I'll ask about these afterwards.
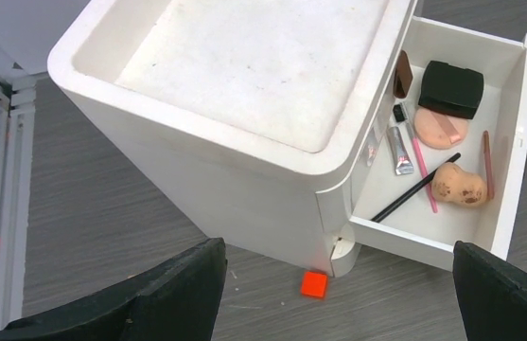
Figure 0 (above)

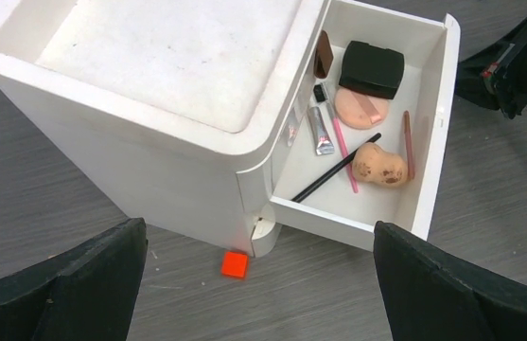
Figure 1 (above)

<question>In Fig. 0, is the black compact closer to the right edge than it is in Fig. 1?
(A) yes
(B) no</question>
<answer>A</answer>
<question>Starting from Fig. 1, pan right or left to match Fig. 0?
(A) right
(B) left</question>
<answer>B</answer>
